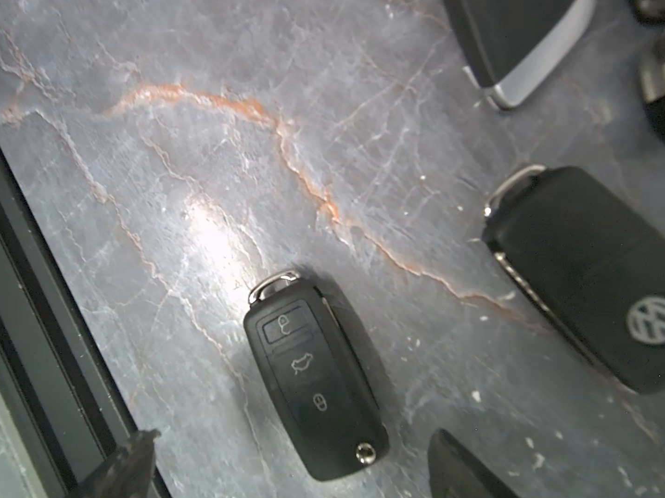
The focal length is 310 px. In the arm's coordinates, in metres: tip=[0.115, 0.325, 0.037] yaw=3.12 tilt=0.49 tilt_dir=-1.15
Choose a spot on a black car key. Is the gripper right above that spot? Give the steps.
Black car key: pixel (317, 386)
Going straight down, the gripper lands at: (301, 418)
Gap right in the picture ≈ 0.006 m
Gap up in the picture ≈ 0.011 m
Picture right, in the arm's axes = (cos(yaw), sin(yaw)) = (cos(3.12), sin(3.12)) = (-1.000, 0.022)
Picture up, in the arm's axes = (-sin(yaw), cos(yaw)) = (-0.022, -1.000)
Move = gap right × picture right + gap up × picture up = 0.006 × (-1.000, 0.022) + 0.011 × (-0.022, -1.000) = (-0.006, -0.011) m
Target = tip + move = (0.115, 0.325) + (-0.006, -0.011) = (0.109, 0.314) m
Distance to move = √((-0.006)² + (-0.011)²) = 0.013 m
Lined up (within 0.02 m)? 0.013 < 0.02, so yes
